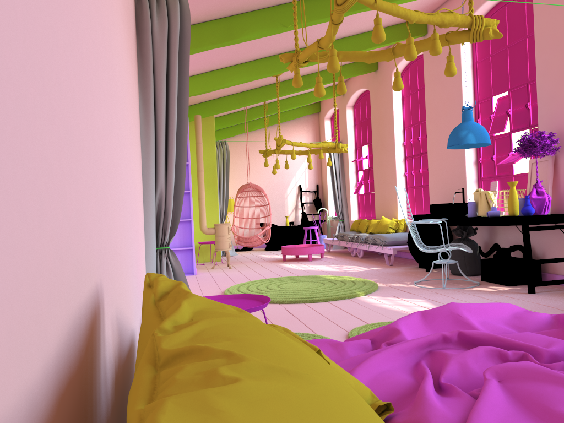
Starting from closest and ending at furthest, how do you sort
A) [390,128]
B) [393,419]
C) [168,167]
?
[393,419] → [168,167] → [390,128]

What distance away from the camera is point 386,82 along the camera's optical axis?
9.78 m

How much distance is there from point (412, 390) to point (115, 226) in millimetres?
1163

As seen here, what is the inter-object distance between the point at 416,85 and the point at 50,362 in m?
9.14

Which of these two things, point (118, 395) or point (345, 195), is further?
point (345, 195)

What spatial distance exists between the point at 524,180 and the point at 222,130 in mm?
8769

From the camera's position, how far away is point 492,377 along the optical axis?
1564mm

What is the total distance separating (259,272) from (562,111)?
192 inches

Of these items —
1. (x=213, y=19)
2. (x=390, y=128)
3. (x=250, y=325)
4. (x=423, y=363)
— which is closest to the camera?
(x=250, y=325)

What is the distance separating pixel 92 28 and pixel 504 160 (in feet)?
20.4

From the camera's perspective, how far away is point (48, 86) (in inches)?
33.6

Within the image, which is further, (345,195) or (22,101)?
(345,195)

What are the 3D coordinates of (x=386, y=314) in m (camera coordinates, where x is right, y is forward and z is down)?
(0.95, 4.44, 0.89)

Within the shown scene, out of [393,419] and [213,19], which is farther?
[213,19]

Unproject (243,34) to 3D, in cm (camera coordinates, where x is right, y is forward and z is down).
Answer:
(-43, 544, -203)

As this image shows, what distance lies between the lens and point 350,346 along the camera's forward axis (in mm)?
2036

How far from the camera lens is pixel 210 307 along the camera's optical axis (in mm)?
1027

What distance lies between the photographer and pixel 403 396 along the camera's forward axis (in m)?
1.60

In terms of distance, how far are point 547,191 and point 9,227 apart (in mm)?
5975

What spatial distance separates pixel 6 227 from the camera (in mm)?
606

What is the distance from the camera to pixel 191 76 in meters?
7.31

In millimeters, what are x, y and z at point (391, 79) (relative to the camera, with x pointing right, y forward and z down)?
(2147, 9544, -2699)

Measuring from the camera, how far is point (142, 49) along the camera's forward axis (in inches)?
141
